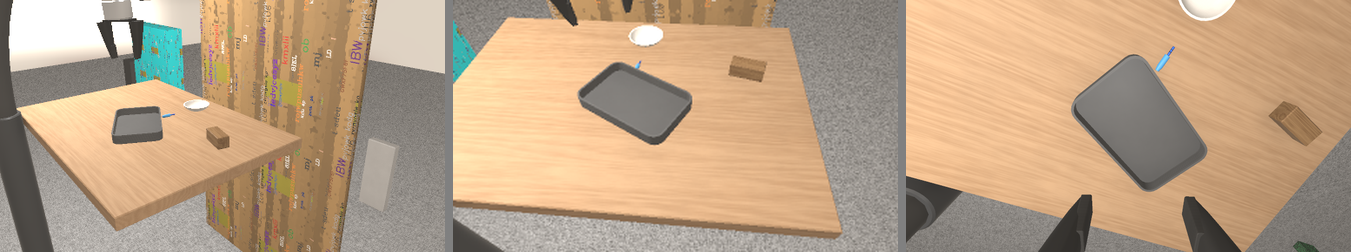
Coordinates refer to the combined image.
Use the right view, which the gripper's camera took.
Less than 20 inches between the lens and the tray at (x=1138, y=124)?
yep
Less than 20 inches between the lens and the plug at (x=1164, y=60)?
yep
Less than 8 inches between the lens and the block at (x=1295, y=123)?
nope
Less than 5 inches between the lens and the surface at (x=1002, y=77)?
nope
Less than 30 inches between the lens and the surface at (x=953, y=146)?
yep
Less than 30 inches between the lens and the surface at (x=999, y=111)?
yep
